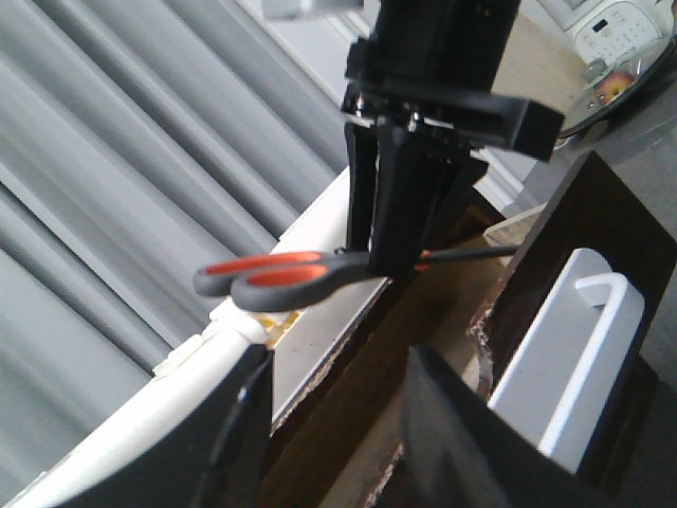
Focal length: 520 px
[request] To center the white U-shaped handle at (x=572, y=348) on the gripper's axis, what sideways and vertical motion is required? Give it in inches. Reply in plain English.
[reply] In gripper coordinates, pointing the fingers straight at the white U-shaped handle at (x=572, y=348) calls for a shift of 4.1 in right and 2.2 in down.
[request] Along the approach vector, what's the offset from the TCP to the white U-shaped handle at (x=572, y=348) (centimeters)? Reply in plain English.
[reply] The axial distance from the jaws to the white U-shaped handle at (x=572, y=348) is 10.0 cm.
